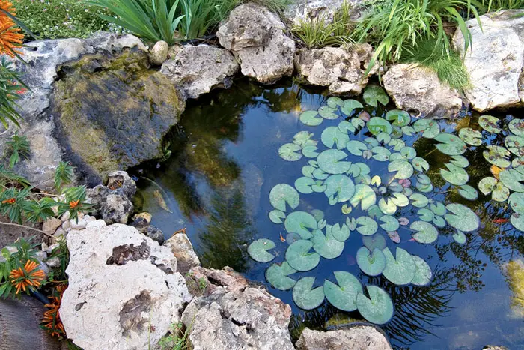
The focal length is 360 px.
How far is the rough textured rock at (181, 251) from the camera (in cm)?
255.3
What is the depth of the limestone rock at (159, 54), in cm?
377.3
